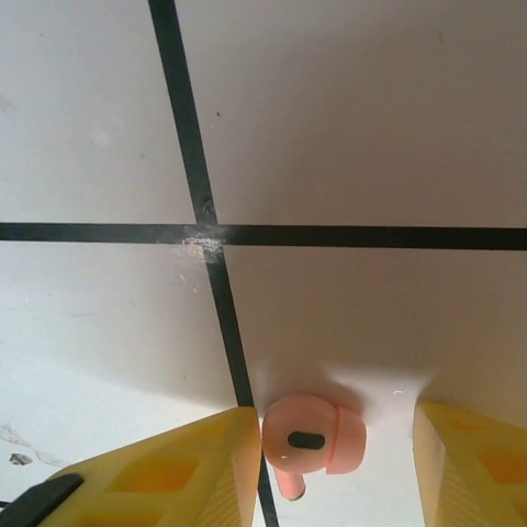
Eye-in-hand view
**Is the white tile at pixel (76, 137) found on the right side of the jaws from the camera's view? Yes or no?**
No.

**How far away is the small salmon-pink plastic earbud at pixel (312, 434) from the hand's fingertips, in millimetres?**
7

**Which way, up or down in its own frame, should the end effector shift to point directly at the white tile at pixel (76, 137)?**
up

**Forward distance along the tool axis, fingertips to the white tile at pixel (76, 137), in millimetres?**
6

